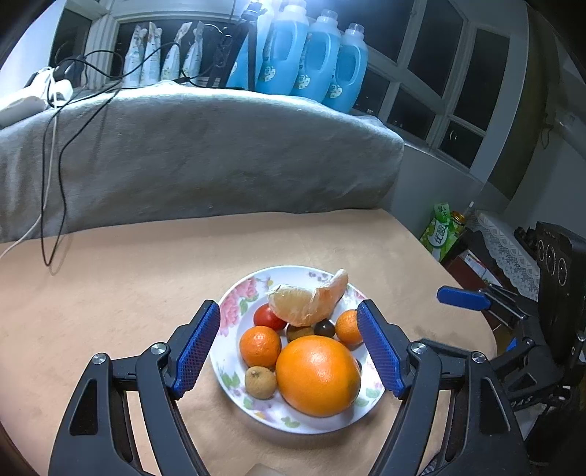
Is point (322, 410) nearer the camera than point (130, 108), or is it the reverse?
point (322, 410)
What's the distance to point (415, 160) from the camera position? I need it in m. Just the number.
0.461
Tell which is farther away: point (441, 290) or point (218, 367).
point (441, 290)
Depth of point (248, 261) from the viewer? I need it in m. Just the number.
0.290
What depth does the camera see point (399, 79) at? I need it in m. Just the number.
1.032
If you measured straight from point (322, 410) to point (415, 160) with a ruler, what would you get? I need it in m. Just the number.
0.541
